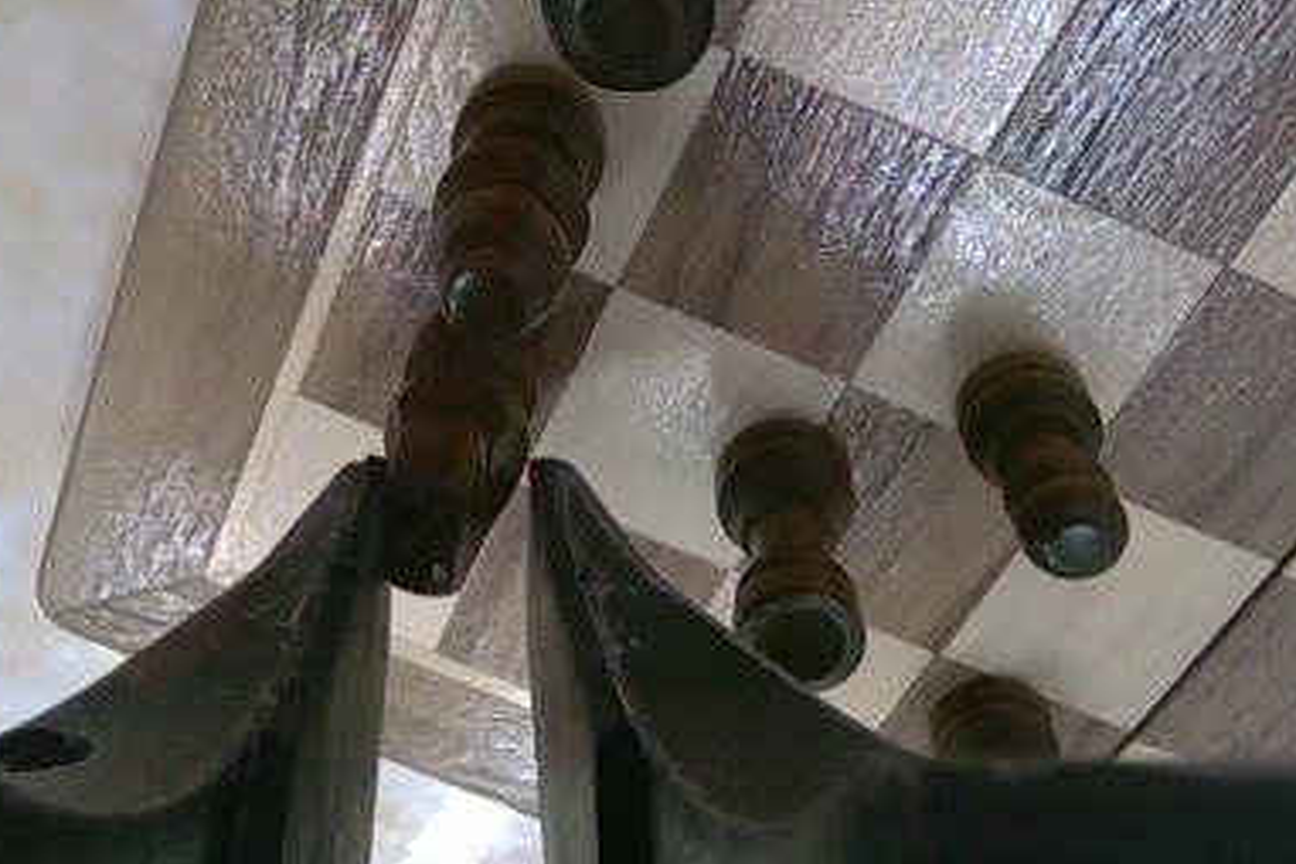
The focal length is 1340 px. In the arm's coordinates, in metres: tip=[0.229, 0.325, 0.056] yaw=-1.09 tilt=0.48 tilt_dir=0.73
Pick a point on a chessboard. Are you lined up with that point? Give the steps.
Chessboard: pixel (1148, 56)
Where the gripper would land: (459, 487)
Offset right in the picture ≈ 0.070 m
Offset up in the picture ≈ 0.047 m
Picture right, in the arm's axes = (cos(yaw), sin(yaw)) = (cos(-1.09), sin(-1.09)) = (0.462, -0.887)
Picture up, in the arm's axes = (-sin(yaw), cos(yaw)) = (0.887, 0.462)
Move = offset right · picture right + offset up · picture up = 0.070 · (0.462, -0.887) + 0.047 · (0.887, 0.462) = (0.074, -0.040) m
Target = tip + move = (0.229, 0.325) + (0.074, -0.040) = (0.303, 0.285) m
Distance to move = √(0.074² + (-0.040)²) = 0.084 m
Lined up (within 0.02 m)? 0.084 ≥ 0.02, so no
